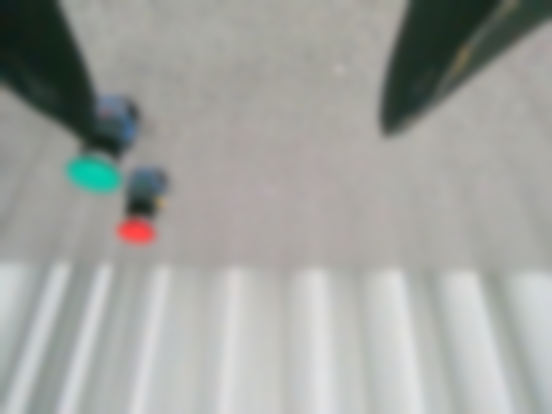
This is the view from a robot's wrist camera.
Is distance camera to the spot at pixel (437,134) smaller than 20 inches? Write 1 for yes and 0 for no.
1
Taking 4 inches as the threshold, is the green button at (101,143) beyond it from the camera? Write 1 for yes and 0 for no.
1
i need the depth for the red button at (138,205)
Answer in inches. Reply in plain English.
Its depth is about 14.2 inches.
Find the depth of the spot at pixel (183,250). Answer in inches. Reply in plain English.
23.9 inches, roughly.
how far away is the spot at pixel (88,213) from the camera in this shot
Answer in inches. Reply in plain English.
About 19.0 inches.
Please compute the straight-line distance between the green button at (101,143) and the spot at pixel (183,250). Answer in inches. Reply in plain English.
Approximately 14.4 inches.
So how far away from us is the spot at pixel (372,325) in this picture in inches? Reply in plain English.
The camera is 25.5 inches from the spot at pixel (372,325).
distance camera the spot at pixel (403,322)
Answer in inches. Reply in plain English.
About 24.9 inches.
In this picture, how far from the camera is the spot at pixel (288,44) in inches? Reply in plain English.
The depth is 9.6 inches.
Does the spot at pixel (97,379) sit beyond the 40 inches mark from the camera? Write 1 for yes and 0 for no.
0
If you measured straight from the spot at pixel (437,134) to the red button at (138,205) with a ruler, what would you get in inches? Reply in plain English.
I get 12.2 inches.
